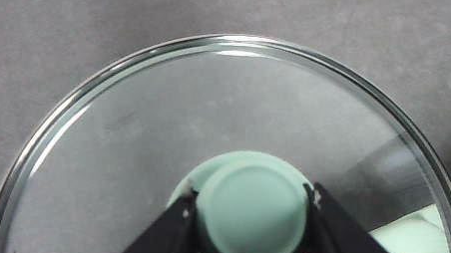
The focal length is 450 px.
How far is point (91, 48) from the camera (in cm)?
44.6
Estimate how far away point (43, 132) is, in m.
0.156
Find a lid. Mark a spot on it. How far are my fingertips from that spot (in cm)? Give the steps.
Where the fingertips would meet: pixel (256, 201), depth ≈ 12.3 cm
Lid: pixel (122, 122), depth ≈ 17.5 cm
Ahead = object depth − fingertip depth = 17.5 − 12.3 = 5.2 cm
Right of the fingertips ≈ -5.2 cm
Down from the fingertips ≈ -1.8 cm
Total distance = √(ahead² + right² + down²) = √(5.2² + (-5.2)² + (-1.8)²) = 7.6 cm
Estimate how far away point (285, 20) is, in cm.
47.3
